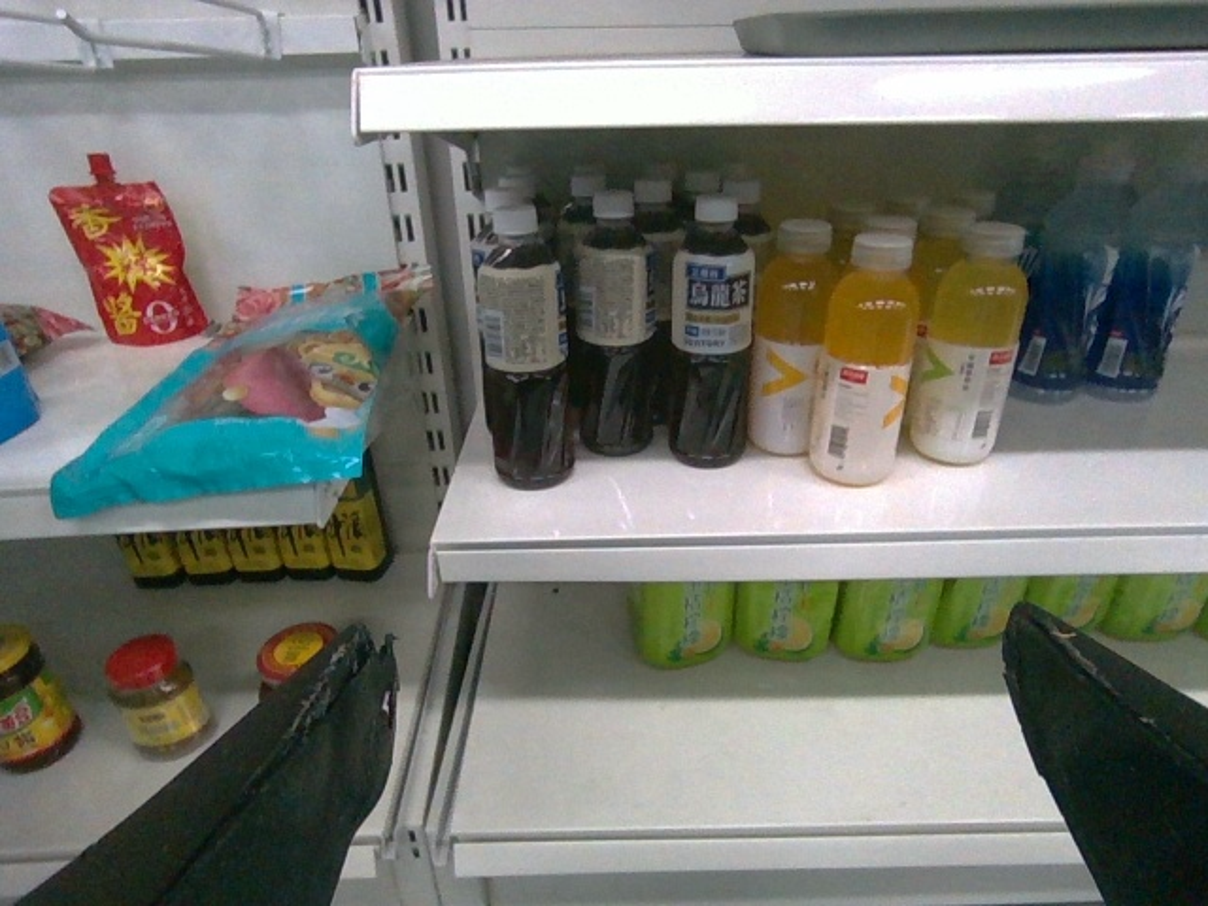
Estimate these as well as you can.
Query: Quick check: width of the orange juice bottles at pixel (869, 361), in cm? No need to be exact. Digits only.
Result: 6
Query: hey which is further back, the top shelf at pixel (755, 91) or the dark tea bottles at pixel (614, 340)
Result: dark tea bottles
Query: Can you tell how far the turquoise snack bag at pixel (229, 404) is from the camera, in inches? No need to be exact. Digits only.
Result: 21
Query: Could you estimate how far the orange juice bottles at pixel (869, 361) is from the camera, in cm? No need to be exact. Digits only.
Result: 54
